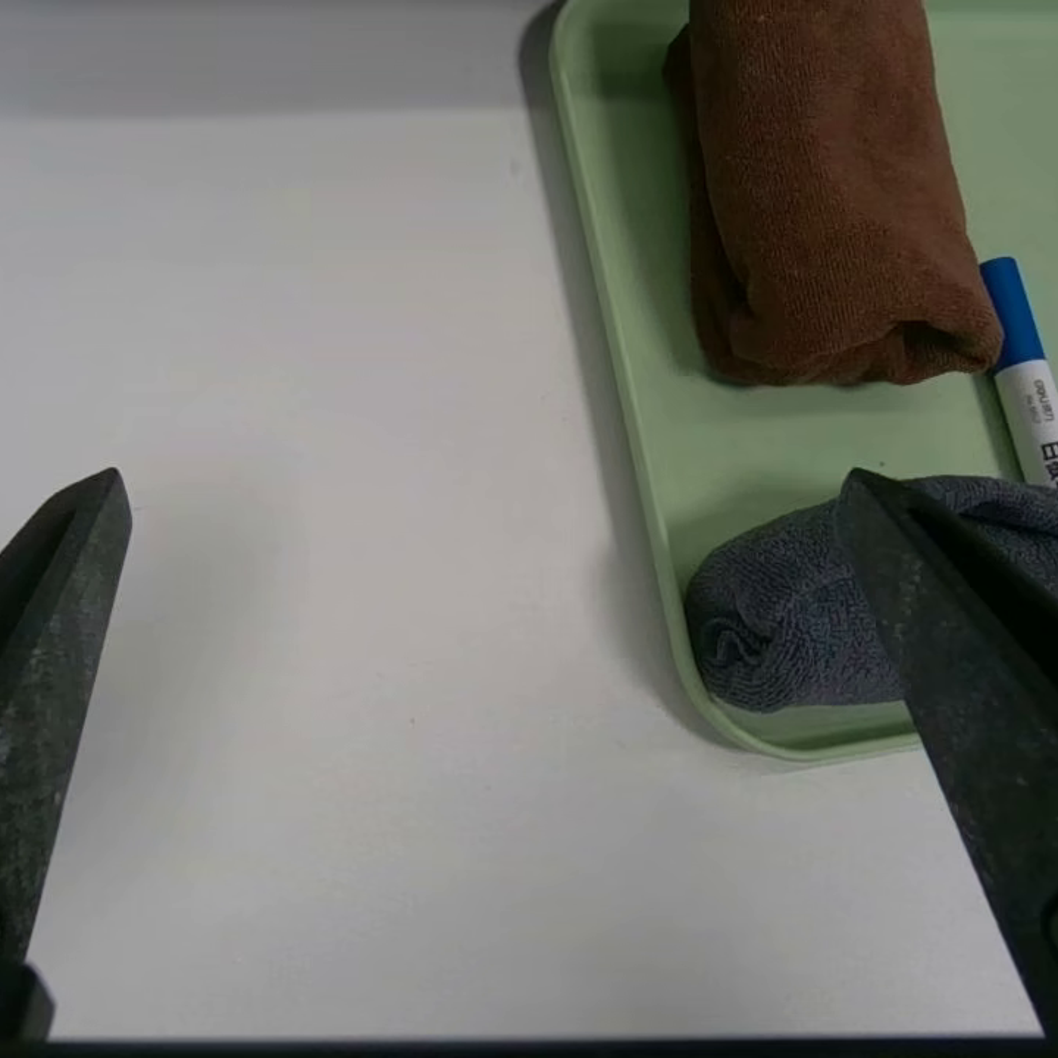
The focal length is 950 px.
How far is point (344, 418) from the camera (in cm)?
28.3
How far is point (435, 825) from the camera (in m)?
0.257
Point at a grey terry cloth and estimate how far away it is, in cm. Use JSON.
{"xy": [788, 648], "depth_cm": 23.1}
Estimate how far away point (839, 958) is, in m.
0.264
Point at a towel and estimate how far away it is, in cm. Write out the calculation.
Position in the image: (839, 296)
Edge pixels: (691, 204), (954, 174)
Span in the image = √((954 - 691)² + (204 - 174)²) = 265 px
Physical span ≈ 7.8 cm
Distance from the camera = focal length × physical span / span in the image = 950 × 7.8 / 265 = 28.0 cm
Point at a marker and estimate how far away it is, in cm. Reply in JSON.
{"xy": [1023, 372], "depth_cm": 30.8}
